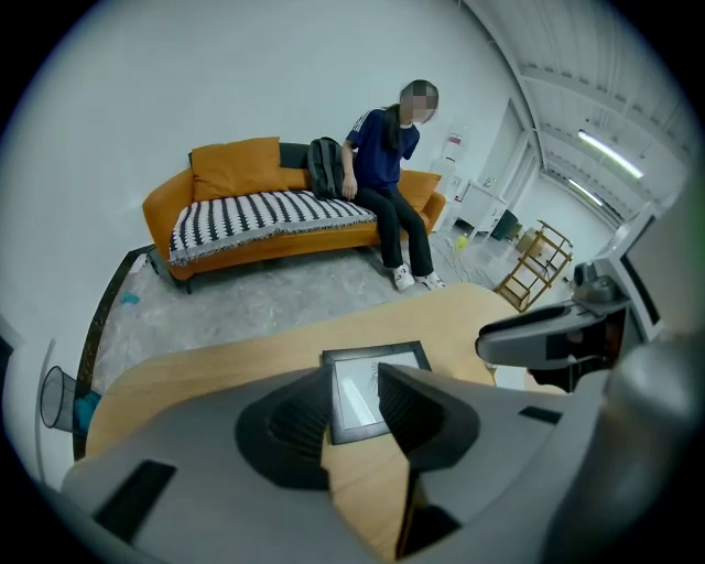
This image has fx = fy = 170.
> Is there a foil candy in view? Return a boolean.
false
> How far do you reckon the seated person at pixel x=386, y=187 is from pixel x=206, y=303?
46.9 inches
